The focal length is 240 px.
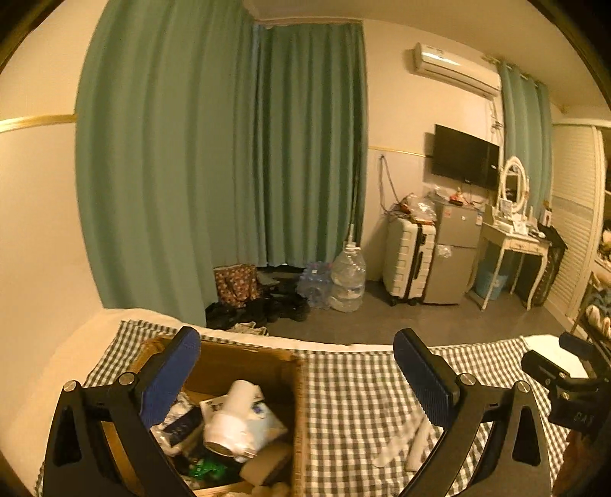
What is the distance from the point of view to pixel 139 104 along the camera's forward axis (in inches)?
22.17

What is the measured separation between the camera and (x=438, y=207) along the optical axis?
143.5cm

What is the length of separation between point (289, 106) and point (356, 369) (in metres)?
1.955

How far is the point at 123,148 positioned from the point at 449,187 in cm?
217.8

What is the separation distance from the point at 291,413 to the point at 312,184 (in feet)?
5.903

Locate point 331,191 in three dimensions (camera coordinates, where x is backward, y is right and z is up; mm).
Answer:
(-1858, 294, 588)

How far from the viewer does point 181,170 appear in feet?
2.962

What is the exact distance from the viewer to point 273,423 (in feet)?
0.767

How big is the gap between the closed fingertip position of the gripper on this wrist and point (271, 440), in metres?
0.203

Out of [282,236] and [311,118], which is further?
[282,236]

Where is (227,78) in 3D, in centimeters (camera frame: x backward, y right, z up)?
(-113.9, -44.5, 120.7)

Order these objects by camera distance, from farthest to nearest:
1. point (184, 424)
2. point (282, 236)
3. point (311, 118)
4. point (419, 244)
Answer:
point (282, 236), point (311, 118), point (419, 244), point (184, 424)

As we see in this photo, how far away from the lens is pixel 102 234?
0.590 m

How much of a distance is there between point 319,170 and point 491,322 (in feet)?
6.349

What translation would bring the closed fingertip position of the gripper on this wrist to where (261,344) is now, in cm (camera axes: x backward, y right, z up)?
(-34.4, -7.2, -13.6)

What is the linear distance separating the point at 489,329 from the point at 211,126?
2386 mm

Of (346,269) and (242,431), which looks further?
(346,269)

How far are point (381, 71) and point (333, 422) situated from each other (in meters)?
2.248

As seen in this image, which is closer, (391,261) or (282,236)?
(391,261)

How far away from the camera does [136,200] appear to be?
27.04 inches

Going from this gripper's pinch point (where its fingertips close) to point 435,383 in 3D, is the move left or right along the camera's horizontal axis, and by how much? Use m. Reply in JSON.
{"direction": "right", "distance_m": 0.051}

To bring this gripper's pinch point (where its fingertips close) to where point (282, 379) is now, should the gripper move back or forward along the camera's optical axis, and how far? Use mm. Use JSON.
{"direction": "forward", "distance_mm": 167}

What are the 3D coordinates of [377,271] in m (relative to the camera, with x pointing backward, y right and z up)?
(-2.013, 0.725, -0.070)

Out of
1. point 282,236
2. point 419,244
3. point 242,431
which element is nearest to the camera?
point 242,431

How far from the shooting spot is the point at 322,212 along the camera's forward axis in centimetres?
196.1

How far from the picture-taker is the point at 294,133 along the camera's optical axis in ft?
5.678

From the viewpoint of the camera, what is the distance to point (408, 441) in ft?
0.866
